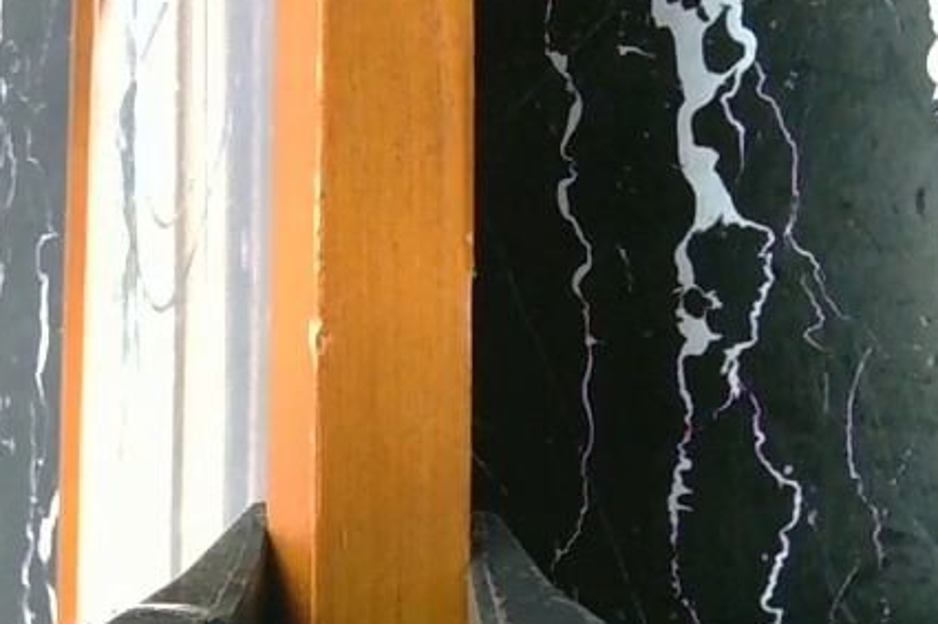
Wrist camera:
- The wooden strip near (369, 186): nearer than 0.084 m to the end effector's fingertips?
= Yep.
